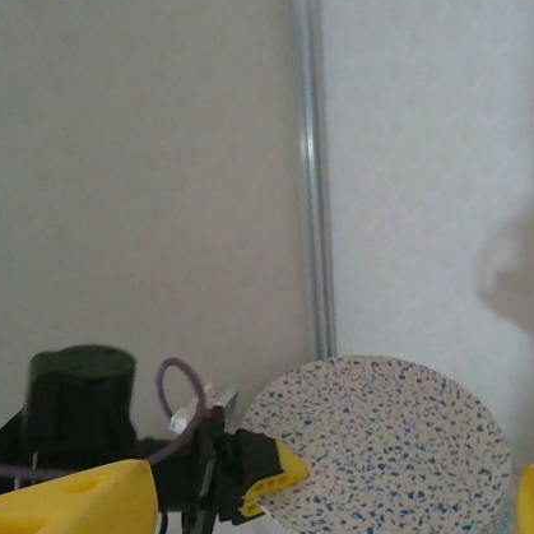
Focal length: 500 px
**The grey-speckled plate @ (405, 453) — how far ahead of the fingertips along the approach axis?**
29.4 centimeters

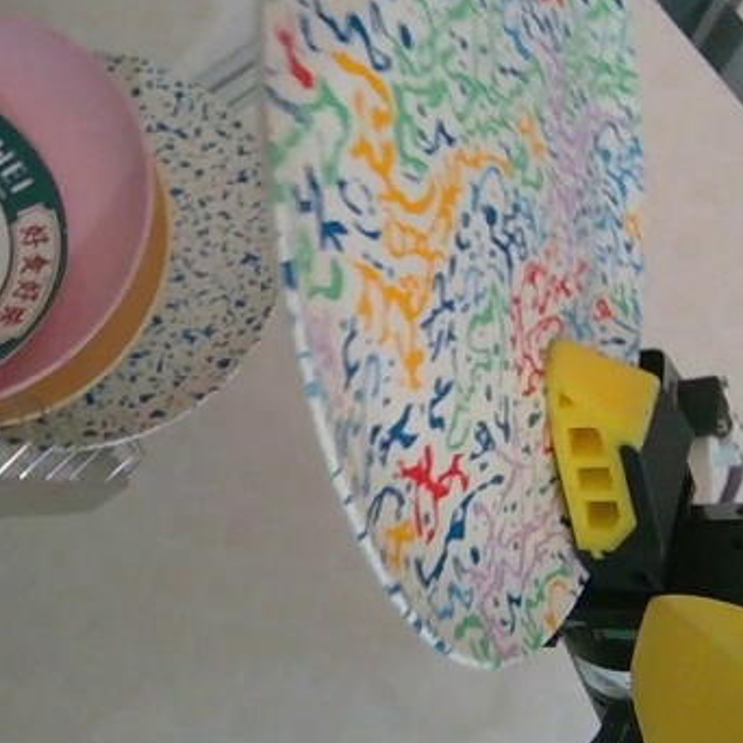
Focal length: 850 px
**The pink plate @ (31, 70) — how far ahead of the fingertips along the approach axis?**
36.2 centimeters

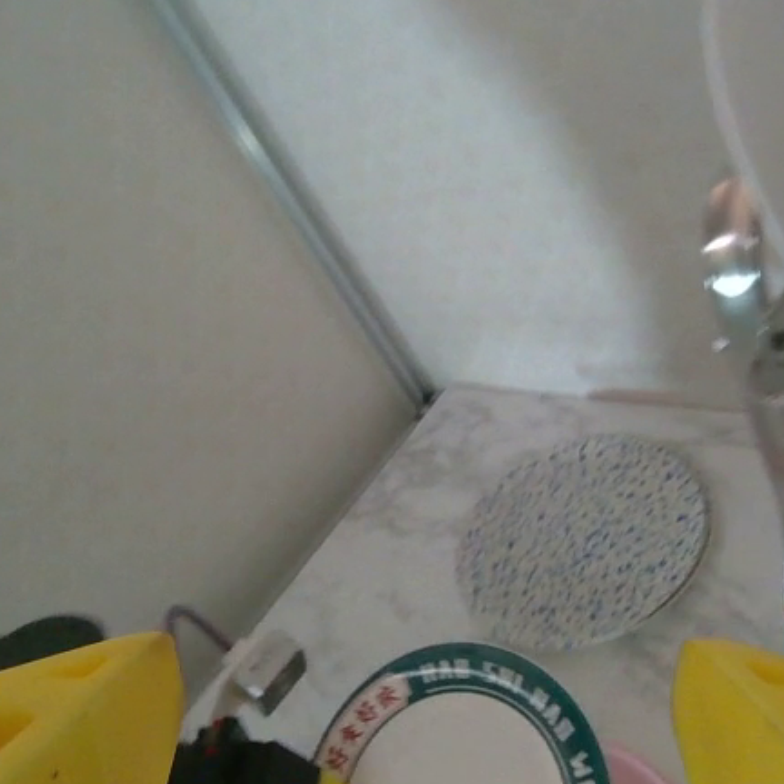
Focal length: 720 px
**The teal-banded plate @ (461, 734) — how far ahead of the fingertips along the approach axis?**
22.7 centimeters

